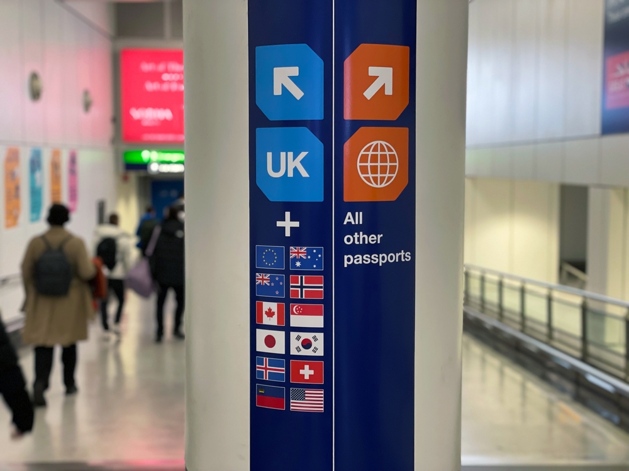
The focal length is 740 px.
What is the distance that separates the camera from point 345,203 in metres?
2.46

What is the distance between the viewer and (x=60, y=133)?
13938 mm

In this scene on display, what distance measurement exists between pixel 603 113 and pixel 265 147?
858cm

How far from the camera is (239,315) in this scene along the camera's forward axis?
8.52ft

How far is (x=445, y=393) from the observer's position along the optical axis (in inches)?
107

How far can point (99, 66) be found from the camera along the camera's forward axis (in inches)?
666

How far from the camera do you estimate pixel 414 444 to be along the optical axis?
105 inches

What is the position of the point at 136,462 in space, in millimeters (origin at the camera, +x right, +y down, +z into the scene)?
(-1040, 1326, 4309)

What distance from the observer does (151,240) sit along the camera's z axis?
10.9 meters

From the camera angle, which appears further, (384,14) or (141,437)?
(141,437)

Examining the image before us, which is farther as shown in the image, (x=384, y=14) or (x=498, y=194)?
(x=498, y=194)

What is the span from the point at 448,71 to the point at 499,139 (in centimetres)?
1270

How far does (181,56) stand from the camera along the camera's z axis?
16500 mm

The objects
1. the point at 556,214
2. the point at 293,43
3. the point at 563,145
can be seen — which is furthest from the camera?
the point at 556,214

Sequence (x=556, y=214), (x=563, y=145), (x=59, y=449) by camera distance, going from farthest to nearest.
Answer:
(x=556, y=214)
(x=563, y=145)
(x=59, y=449)

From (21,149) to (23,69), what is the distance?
1275mm

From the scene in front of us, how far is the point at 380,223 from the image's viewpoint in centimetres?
250

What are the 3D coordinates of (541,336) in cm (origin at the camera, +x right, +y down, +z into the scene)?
(319, 143, 1037)

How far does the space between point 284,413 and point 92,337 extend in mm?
9292

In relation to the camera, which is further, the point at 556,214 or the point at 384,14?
the point at 556,214

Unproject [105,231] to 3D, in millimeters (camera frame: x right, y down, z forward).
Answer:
(-3066, -60, 10859)

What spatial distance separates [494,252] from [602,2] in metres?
8.21

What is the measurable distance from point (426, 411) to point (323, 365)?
0.45m
